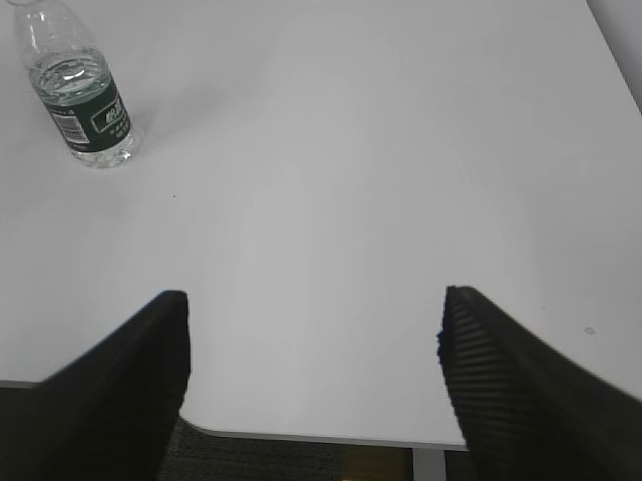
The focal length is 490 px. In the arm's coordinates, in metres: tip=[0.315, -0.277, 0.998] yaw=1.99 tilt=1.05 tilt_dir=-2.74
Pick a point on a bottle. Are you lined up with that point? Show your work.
Bottle: pixel (70, 75)
Spot straight below the gripper: (300, 479)
Gap right in the image ≈ -0.177 m
Gap up in the image ≈ 0.265 m
Image right, in the arm's axes = (cos(yaw), sin(yaw)) = (cos(1.99), sin(1.99)) = (-0.407, 0.913)
Image up, in the arm's axes = (-sin(yaw), cos(yaw)) = (-0.913, -0.407)
Move = gap right × image right + gap up × image up = -0.177 × (-0.407, 0.913) + 0.265 × (-0.913, -0.407) = (-0.170, -0.269) m
New position = tip + move = (0.315, -0.277) + (-0.170, -0.269) = (0.145, -0.546) m
Length of the move = √((-0.170)² + (-0.269)²) = 0.318 m
Lined up (within 0.02 m)? 0.318 ≥ 0.02, so no
